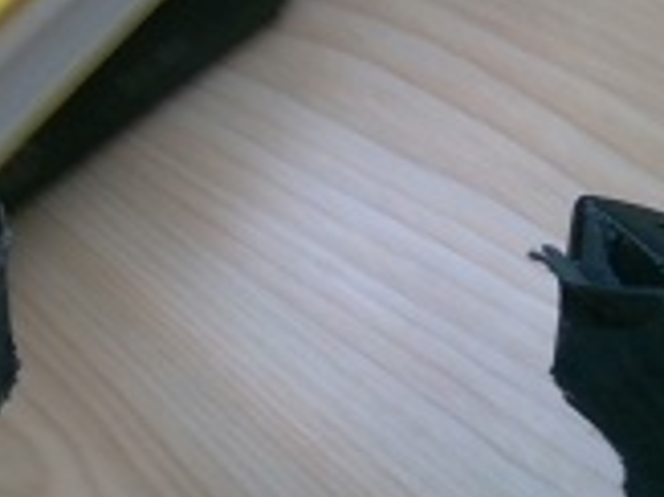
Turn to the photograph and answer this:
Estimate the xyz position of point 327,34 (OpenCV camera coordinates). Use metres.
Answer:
(-0.002, -0.051, 0.211)

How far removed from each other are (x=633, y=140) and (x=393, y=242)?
0.06 m

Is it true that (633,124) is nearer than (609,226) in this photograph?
No

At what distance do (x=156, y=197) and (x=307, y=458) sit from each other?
0.06 m

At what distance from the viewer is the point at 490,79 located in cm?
20.5

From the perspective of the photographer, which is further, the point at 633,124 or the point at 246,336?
the point at 633,124

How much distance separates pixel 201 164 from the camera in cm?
19.0

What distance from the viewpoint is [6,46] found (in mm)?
131

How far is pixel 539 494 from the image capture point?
0.16m

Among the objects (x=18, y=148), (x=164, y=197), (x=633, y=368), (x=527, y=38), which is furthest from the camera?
(x=527, y=38)

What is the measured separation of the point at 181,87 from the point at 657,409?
5.49 inches

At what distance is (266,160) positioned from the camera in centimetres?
19.1

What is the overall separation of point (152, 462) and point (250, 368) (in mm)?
25

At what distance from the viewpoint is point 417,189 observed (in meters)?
0.19

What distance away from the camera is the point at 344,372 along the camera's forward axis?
166mm

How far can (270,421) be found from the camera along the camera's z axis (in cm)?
16.1

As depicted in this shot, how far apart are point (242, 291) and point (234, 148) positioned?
0.04 m

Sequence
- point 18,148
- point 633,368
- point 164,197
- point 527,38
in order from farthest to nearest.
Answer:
point 527,38, point 164,197, point 18,148, point 633,368

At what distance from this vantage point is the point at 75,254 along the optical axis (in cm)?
17.7

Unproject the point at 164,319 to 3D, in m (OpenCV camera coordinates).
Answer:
(-0.033, 0.014, 0.170)

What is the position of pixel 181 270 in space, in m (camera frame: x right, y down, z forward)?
(-0.031, 0.004, 0.176)

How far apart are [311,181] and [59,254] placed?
55 millimetres

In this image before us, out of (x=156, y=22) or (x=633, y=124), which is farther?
(x=633, y=124)
